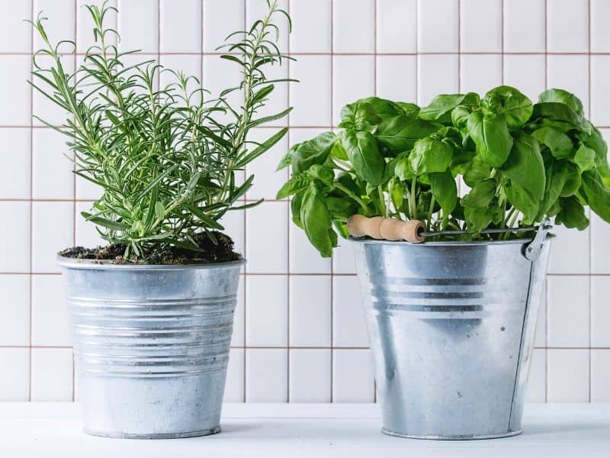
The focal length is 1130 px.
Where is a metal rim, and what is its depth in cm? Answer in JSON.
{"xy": [447, 243], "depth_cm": 81.8}
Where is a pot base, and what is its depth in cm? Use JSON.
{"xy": [155, 437], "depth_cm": 84.7}
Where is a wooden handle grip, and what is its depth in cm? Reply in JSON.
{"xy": [386, 228], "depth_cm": 82.5}
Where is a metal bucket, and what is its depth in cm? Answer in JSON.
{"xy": [452, 332], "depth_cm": 82.8}
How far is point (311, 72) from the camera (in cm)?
102.9
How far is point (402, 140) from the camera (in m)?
0.82
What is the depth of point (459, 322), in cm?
82.7
